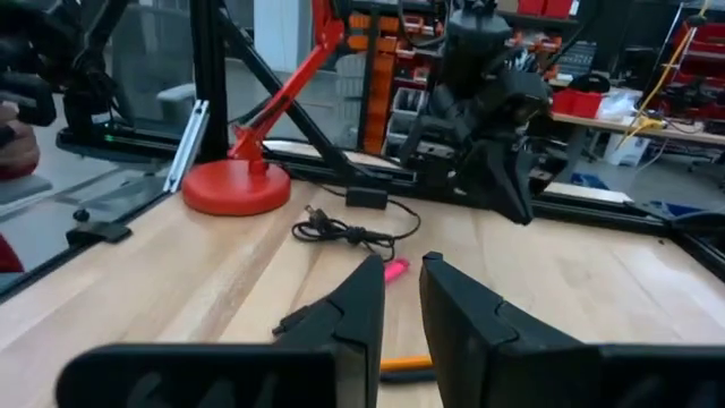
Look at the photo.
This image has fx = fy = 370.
In this image, the orange pencil at (411, 363) sits on the gripper's right.
In the camera picture, the vertical way to aim at the orange pencil at (411, 363) is down.
The distance separating the pink pen at (397, 268) from the fingertips is 0.28m.
The axial distance from the jaws to the orange pencil at (411, 363) is 0.13m.
